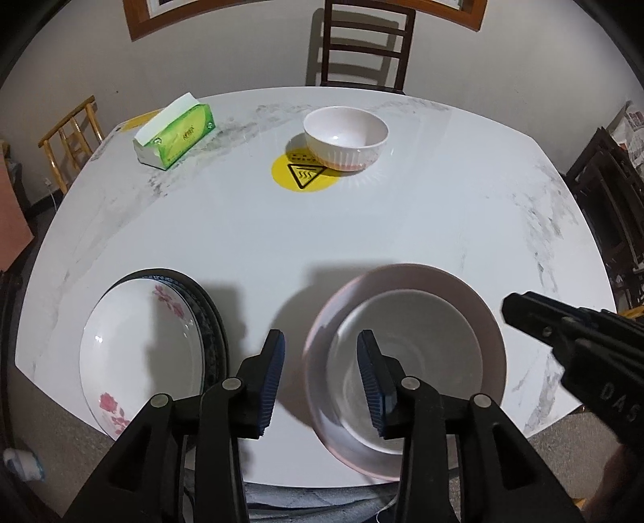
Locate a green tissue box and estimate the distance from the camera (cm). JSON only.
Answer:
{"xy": [175, 135], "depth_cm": 30.7}

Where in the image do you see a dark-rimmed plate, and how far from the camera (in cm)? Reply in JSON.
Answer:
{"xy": [209, 310], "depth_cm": 20.9}

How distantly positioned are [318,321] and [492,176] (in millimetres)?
428

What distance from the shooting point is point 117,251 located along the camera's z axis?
0.869ft

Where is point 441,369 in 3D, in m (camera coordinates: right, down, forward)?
(0.089, 0.070, 0.157)

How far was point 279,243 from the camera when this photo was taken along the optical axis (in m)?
0.272

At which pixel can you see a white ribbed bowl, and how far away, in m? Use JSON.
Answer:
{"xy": [345, 137], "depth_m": 0.339}

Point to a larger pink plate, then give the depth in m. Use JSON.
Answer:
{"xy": [427, 278], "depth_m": 0.169}

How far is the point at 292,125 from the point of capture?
38.0 centimetres

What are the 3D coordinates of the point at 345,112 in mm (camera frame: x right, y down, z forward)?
(36, -238, 309)

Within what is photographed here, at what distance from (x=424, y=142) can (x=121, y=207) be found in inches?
21.19

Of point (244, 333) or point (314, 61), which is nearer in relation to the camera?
point (244, 333)

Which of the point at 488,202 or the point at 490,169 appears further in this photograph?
the point at 490,169

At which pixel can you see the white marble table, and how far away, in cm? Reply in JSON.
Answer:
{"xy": [362, 225], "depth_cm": 28.5}

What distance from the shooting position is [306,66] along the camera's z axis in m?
0.805

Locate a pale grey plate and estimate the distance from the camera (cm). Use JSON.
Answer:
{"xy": [407, 358], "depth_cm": 16.6}

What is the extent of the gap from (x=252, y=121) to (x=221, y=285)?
32.9 centimetres

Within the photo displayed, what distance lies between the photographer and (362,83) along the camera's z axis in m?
0.795

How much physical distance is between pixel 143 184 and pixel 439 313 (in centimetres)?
45.6

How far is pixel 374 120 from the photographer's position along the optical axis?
0.984ft

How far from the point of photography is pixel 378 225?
286 mm

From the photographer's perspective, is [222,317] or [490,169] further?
[490,169]

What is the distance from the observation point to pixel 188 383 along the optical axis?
0.196m
